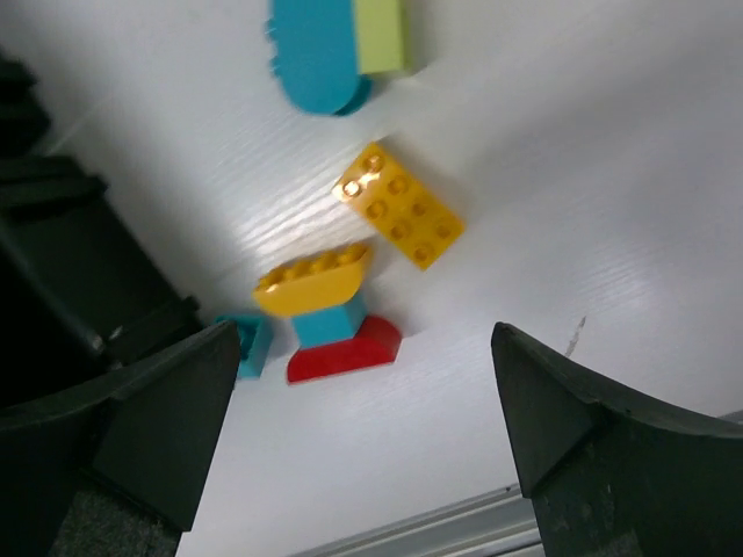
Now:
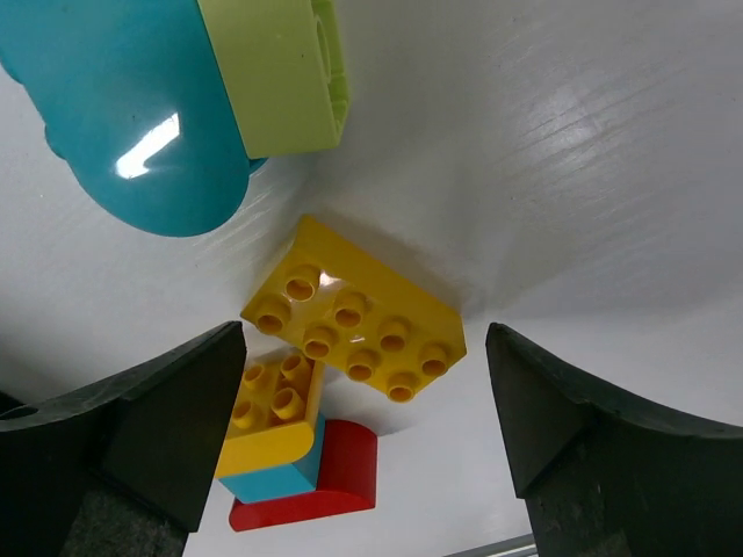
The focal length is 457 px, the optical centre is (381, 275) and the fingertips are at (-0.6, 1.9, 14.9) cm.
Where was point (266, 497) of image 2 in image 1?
[320, 342]
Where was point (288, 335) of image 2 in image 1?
[358, 203]
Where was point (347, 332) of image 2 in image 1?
[393, 202]
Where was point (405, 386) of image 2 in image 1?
[424, 251]
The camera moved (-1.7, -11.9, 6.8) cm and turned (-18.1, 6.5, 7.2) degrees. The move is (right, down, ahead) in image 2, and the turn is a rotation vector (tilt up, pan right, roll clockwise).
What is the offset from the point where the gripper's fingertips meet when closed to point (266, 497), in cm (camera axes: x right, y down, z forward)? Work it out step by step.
Match in image 1: (320, 342)
Lens distortion: small
Corrected for the turn = (320, 342) rotated by (18.1, -6.5, -7.2) degrees = (266, 207)
Shift in y = 207 − 497 = -290 px
Pixels from centre = 207 − 275 = -68 px
Depth = (focal length × move down − pixels from centre × move ahead) ÷ shift = (457 × (-11.9) − (-68) × 6.8) ÷ (-290) = (-5438.3 − (-462.4)) ÷ (-290) = -4975.9 ÷ (-290) = 17.2 cm
Right of the camera = (x − centre x) × depth ÷ focal length = (266 − 381) × 17.2 ÷ 457 = -4.3 cm
Down from the camera = (y − centre y) × depth ÷ focal length = (497 − 275) × 17.2 ÷ 457 = 8.4 cm
From the fingertips = (right, down, depth) − fingertips = (-4.3, 8.4, 17.2) − (-0.6, 1.9, 14.9) = (-3.7, 6.5, 2.3) cm
Between the fingers? no
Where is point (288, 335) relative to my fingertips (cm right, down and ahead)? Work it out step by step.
Match in image 1: (358, 203)
Lens distortion: small
Corrected for the turn = (358, 203) rotated by (18.1, -6.5, -7.2) degrees = (280, 47)
Shift in y = 47 − 335 = -288 px
Pixels from centre = 47 − 275 = -228 px
Depth = (focal length × move down − pixels from centre × move ahead) ÷ shift = (457 × (-11.9) − (-228) × 6.8) ÷ (-288) = (-5438.3 − (-1550.4)) ÷ (-288) = -3887.9 ÷ (-288) = 13.5 cm
Right of the camera = (x − centre x) × depth ÷ focal length = (288 − 381) × 13.5 ÷ 457 = -2.7 cm
Down from the camera = (y − centre y) × depth ÷ focal length = (335 − 275) × 13.5 ÷ 457 = 1.8 cm
From the fingertips = (right, down, depth) − fingertips = (-2.7, 1.8, 13.5) − (-0.6, 1.9, 14.9) = (-2.1, -0.1, -1.4) cm
Between the fingers? maybe
